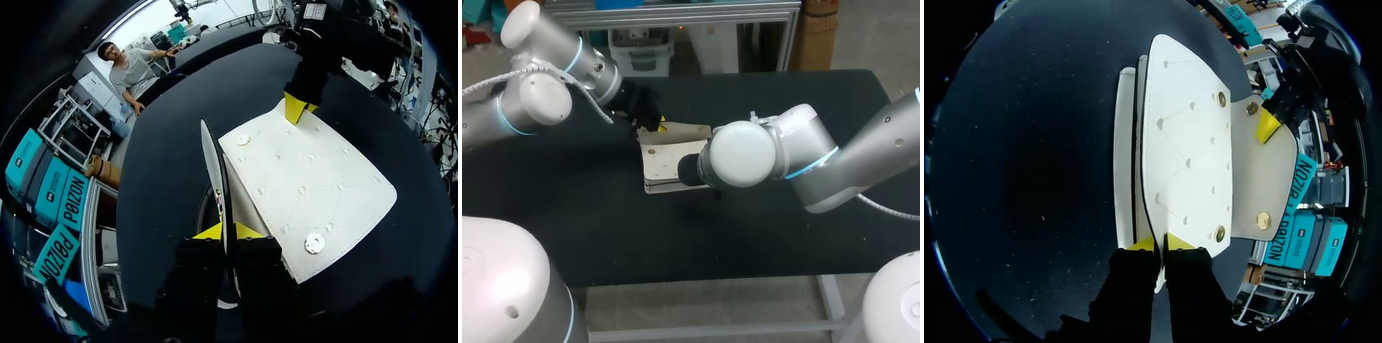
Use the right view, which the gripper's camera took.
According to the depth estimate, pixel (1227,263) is 0.28 m from the camera.
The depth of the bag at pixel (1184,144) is 0.11 m.
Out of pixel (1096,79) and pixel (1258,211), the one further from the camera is pixel (1258,211).
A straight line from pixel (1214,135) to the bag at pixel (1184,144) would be 0.05 m long.
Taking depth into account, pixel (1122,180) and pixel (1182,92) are 0.09 m apart.
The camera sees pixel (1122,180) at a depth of 0.13 m.
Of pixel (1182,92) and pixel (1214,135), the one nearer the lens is pixel (1182,92).
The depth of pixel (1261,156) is 0.15 m.
